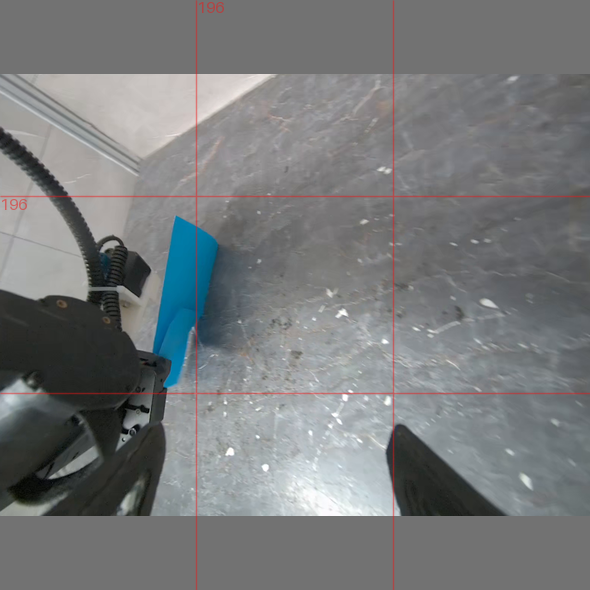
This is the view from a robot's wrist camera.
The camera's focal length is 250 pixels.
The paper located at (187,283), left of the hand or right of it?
left
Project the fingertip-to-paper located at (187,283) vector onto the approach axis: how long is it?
roughly 9.5 inches
